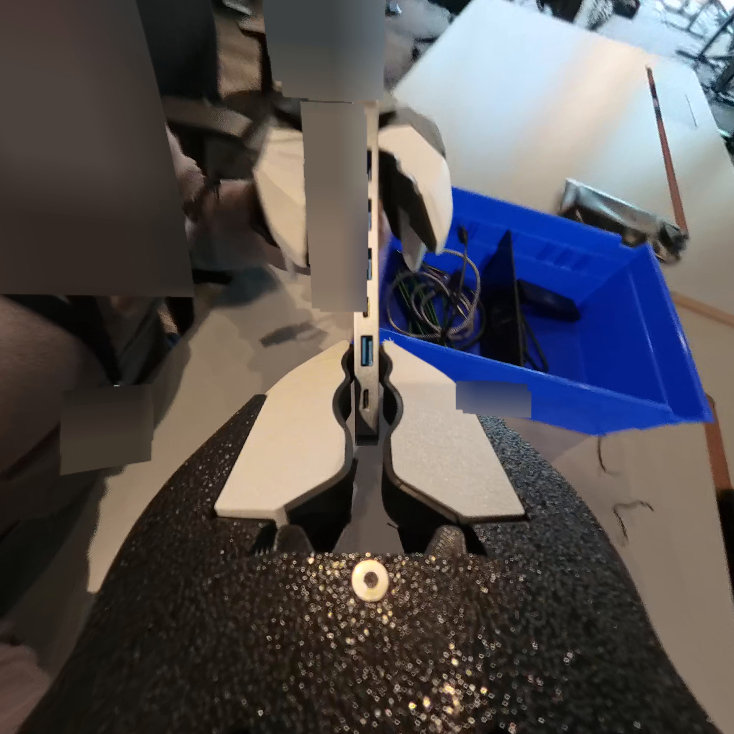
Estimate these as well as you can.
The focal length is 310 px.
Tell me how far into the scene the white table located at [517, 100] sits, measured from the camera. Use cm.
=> roughly 69.3 cm
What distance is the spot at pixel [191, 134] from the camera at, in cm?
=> roughly 51.4 cm
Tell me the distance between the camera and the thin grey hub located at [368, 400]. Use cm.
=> roughly 11.7 cm
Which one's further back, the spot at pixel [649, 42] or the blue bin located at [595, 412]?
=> the spot at pixel [649, 42]
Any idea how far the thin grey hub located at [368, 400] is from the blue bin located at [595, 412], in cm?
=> roughly 26.0 cm
